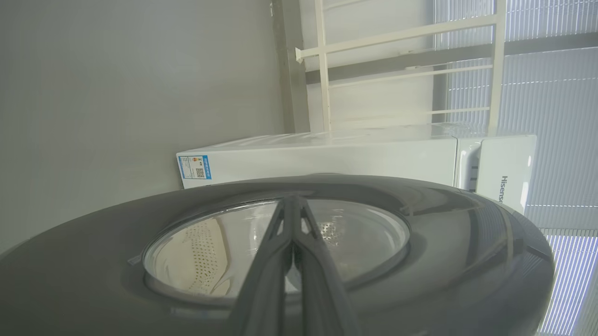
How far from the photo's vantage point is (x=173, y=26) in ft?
1.941

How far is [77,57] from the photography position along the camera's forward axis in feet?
1.342

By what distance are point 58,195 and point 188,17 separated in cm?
54.4

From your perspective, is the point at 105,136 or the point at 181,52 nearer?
the point at 105,136

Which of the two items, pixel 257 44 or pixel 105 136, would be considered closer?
pixel 105 136

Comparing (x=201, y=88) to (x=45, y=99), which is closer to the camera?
(x=45, y=99)

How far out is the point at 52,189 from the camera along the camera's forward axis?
1.238 ft

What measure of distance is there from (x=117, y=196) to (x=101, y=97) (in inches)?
8.15

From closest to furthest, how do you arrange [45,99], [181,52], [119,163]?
[45,99]
[119,163]
[181,52]

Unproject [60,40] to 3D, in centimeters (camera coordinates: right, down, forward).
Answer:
(-42.8, -21.9, 38.6)

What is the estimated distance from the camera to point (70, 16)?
0.395m

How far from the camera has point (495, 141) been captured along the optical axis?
33.5 centimetres

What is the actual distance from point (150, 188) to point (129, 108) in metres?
0.189

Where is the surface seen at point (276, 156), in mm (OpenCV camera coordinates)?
(-47, -11, 490)

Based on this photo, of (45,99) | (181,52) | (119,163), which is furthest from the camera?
(181,52)

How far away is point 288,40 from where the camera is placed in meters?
1.006

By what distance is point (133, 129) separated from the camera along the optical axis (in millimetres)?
509

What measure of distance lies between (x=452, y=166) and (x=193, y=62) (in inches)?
27.27

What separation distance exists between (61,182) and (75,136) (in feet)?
0.285

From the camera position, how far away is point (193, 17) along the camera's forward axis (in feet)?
2.135

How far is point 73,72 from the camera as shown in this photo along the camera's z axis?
1.326 ft

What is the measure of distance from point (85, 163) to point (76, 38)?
237mm

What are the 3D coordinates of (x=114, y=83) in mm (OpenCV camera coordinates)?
(-389, -167, 472)
